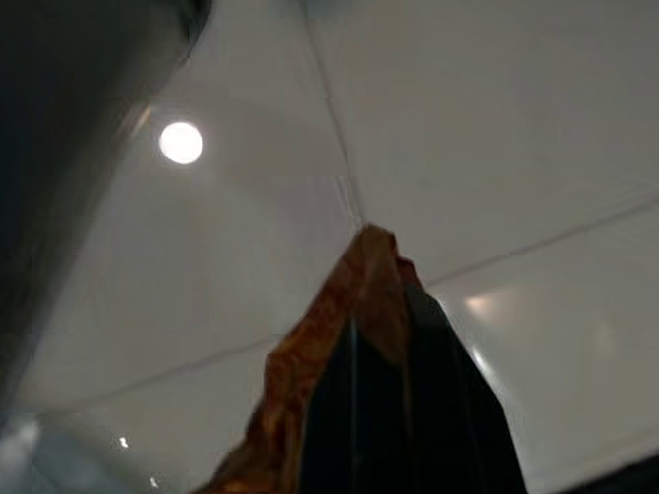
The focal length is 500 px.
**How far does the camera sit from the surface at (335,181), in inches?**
28.1 inches

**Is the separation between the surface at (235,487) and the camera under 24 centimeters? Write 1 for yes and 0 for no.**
1

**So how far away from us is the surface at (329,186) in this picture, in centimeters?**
71.6 centimeters

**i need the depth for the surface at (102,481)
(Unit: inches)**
36.2 inches

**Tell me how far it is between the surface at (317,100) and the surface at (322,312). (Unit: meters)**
0.564 meters

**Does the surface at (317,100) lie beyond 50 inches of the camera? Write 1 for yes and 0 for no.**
0

